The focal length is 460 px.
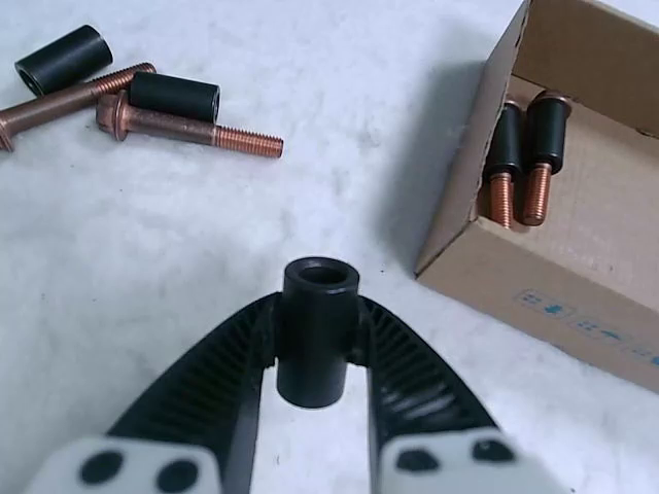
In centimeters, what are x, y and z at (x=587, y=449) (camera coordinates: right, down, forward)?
(8.9, 7.3, 17.0)

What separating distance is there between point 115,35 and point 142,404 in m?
0.20

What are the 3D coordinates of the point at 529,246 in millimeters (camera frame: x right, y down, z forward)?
(57, 0, 143)

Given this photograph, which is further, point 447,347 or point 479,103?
point 479,103

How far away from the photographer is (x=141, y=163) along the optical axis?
0.634 ft

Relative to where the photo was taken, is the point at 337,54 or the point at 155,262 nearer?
the point at 155,262

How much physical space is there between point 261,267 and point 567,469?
133mm

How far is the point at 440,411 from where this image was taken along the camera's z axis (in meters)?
0.09

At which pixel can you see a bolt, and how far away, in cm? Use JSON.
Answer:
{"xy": [71, 95], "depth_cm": 18.5}

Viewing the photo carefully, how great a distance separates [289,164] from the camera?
0.21 metres

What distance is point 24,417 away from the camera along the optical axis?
14.3cm

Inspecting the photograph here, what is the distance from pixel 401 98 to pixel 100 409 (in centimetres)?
19.1

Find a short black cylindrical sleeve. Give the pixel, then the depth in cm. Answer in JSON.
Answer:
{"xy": [316, 371], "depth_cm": 12.3}

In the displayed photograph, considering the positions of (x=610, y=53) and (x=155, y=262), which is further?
(x=610, y=53)

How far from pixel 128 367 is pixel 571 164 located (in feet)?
0.72

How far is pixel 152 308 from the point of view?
166 millimetres

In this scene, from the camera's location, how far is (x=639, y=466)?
0.560 ft

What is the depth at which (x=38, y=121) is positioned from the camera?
0.18 metres

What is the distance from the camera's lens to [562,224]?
0.716ft
